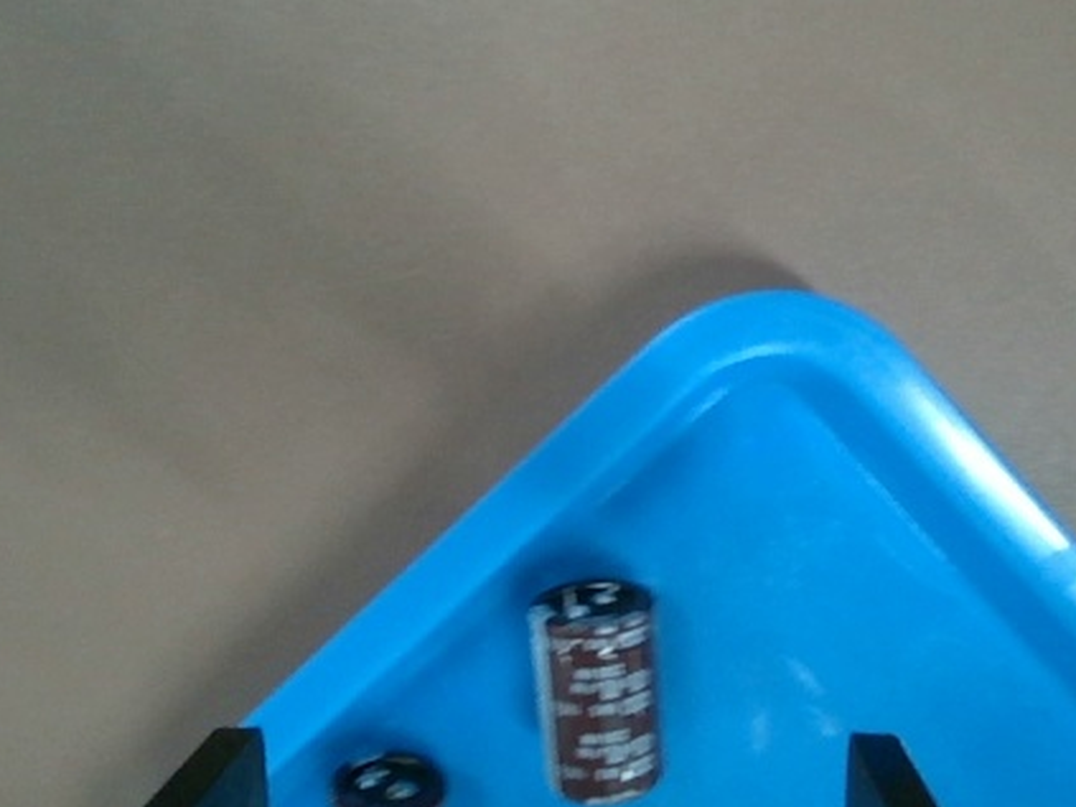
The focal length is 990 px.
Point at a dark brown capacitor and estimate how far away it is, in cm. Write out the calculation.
Location: (591, 624)
Opposite edges: (590, 581), (602, 802)
Size in pixels = sqrt((602 - 590)^2 + (802 - 581)^2) = 221 px
Real size ≈ 5.1 cm
Depth = focal length * real size / size in pixels = 990 * 5.1 / 221 = 22.8 cm
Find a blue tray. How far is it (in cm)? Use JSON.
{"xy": [845, 556], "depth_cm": 24.5}
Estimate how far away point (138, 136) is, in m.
0.233
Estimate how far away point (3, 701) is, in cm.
26.4
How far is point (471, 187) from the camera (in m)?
0.233
